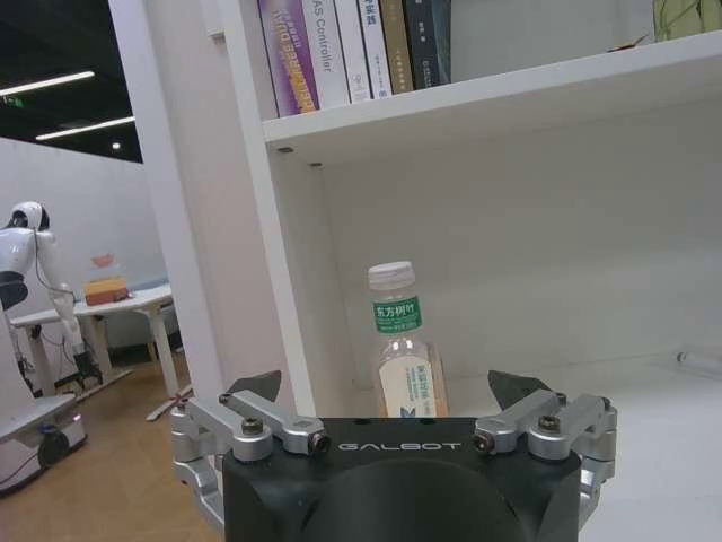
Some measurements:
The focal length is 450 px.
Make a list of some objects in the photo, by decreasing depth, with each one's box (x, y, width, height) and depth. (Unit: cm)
1. orange box: [83, 277, 46, 29]; 295.3 cm
2. purple book: [258, 0, 60, 116]; 43.6 cm
3. white book: [302, 0, 48, 110]; 43.2 cm
4. white book: [358, 0, 35, 98]; 42.1 cm
5. white book: [335, 0, 37, 103]; 41.9 cm
6. brown book: [380, 0, 34, 95]; 41.7 cm
7. black book: [404, 0, 46, 89]; 41.1 cm
8. clear plastic bottle: [368, 262, 80, 156]; 37.9 cm

